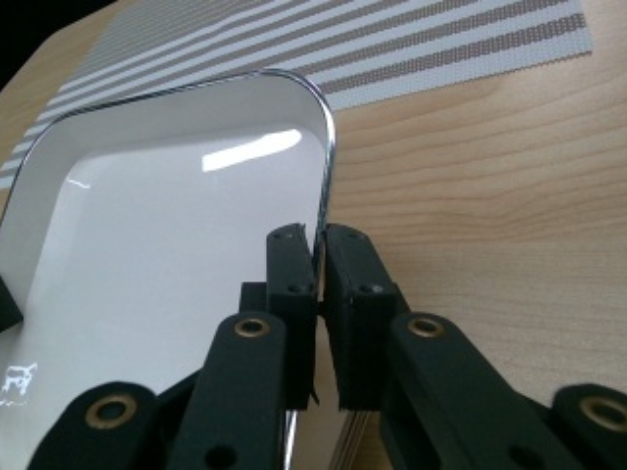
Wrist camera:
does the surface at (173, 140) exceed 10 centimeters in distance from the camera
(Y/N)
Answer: Y
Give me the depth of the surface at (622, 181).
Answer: 14.0 centimeters
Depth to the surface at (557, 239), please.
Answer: 13.7 centimeters
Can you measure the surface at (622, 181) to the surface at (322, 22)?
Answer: 20.3 centimeters
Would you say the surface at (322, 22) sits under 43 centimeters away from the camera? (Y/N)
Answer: Y
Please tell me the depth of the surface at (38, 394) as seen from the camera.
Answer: 15.6 centimeters
